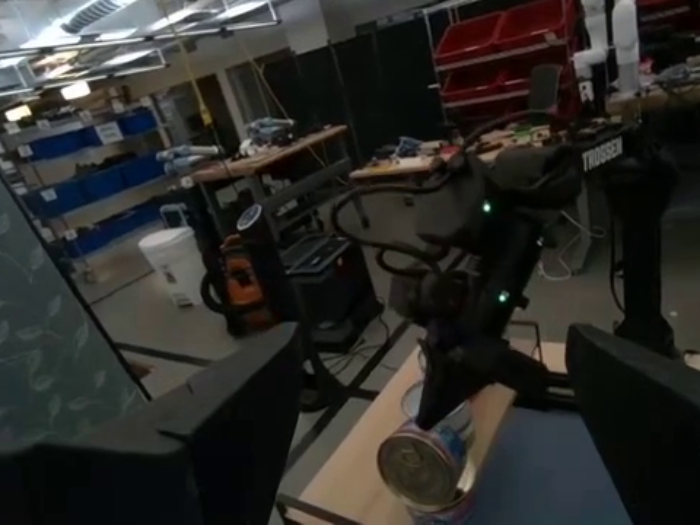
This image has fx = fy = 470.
measured fingertip distance to the tin near (x=420, y=454): 40.5 cm
